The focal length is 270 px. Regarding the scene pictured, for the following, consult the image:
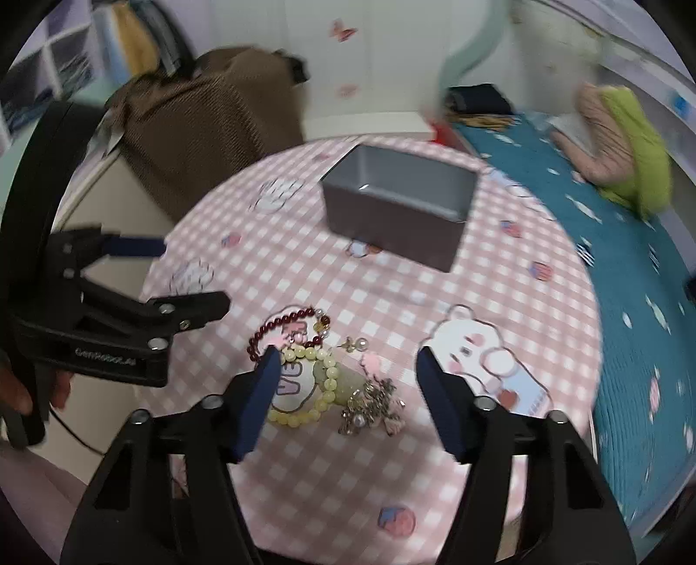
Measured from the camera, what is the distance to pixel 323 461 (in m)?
0.168

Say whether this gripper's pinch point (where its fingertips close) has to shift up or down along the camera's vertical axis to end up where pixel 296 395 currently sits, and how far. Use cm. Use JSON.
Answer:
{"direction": "down", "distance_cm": 5.4}

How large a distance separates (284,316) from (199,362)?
0.096m

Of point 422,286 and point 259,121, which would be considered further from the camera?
point 259,121

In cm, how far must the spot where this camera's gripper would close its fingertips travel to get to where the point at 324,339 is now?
10.0

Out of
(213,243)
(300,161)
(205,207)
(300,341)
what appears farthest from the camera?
(300,161)

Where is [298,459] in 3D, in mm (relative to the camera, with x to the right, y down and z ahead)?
(-37, 134, 170)

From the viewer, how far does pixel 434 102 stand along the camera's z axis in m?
1.167

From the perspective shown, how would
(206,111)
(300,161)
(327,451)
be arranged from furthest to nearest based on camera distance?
1. (206,111)
2. (300,161)
3. (327,451)

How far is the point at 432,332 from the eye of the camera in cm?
22.0

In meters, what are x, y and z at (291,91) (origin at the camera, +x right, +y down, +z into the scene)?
(-0.214, -0.738, 0.830)

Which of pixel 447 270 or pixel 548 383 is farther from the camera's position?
pixel 447 270

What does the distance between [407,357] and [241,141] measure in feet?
2.290

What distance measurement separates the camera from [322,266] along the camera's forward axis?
0.271 metres

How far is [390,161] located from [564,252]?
0.245 m

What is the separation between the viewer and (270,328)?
0.234 m

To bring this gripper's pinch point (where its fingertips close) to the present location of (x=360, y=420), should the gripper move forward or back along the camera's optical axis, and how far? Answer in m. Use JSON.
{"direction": "forward", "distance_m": 0.053}

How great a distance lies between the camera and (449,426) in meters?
0.075

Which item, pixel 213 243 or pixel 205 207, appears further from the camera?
pixel 205 207

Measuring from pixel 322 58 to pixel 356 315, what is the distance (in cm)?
135.3

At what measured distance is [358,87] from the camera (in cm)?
111.6

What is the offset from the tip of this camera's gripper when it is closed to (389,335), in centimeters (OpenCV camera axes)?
(3.4, 0.8, 9.4)

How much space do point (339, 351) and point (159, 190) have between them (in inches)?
36.41

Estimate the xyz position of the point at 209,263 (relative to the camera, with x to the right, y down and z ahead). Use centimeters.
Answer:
(-16.2, -2.3, 28.9)

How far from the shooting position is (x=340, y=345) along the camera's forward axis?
0.222 m

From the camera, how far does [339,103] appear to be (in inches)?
46.87

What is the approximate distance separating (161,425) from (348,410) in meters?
0.149
